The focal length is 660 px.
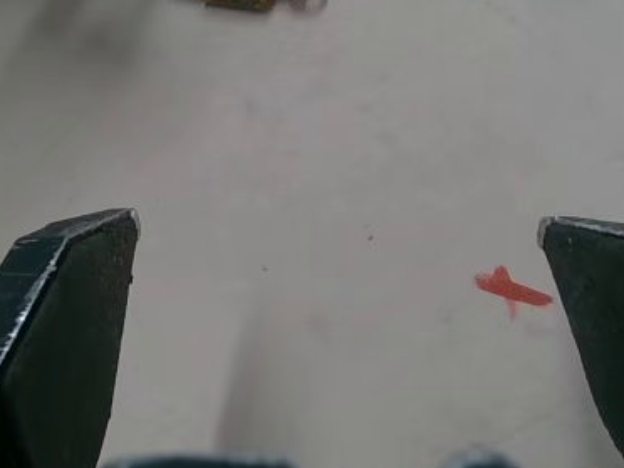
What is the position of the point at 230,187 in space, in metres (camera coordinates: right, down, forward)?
(-0.021, -0.012, 0.169)

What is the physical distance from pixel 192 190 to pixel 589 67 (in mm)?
110

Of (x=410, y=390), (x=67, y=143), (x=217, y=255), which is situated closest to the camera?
(x=410, y=390)

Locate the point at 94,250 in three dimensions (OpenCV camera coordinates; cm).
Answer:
(-2.8, 0.2, 8.4)

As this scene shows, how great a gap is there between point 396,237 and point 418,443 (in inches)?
1.86

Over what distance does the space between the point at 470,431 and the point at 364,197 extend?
0.06 meters

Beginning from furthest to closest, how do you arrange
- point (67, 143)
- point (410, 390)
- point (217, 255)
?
point (67, 143) > point (217, 255) > point (410, 390)

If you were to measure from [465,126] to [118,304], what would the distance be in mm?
108

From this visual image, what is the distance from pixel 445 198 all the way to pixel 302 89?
5.3 centimetres

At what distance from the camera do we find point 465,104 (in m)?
0.17

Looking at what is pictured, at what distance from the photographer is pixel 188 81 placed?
192 mm

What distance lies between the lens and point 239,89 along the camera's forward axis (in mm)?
188

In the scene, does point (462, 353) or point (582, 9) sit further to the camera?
point (582, 9)

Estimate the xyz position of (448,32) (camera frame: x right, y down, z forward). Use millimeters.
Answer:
(39, -58, 190)

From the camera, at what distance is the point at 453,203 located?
159 millimetres

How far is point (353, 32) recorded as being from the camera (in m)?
0.20

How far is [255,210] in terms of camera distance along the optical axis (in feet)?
0.54

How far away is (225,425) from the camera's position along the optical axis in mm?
136

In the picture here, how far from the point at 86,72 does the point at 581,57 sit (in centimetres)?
14.3

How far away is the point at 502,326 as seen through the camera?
0.465 feet

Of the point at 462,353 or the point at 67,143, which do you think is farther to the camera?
the point at 67,143

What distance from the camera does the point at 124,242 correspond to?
0.326 ft

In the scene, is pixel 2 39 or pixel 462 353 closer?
pixel 462 353
